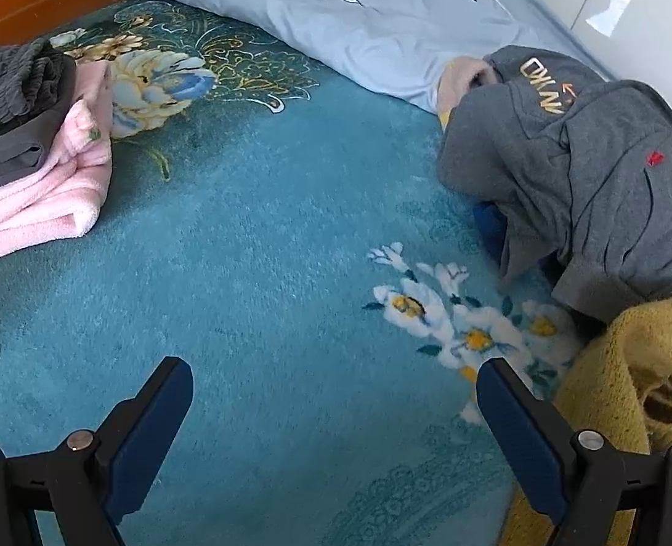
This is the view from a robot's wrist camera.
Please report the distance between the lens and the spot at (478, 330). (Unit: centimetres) It's 29.1 centimetres away.
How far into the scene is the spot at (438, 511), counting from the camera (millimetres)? 205 millimetres.
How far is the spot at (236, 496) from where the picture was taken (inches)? The spot at (236, 496) sits about 7.4 inches away.
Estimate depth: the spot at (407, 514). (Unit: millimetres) 201 millimetres.
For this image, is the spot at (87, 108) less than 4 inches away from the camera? no
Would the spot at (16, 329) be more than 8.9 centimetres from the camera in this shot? yes
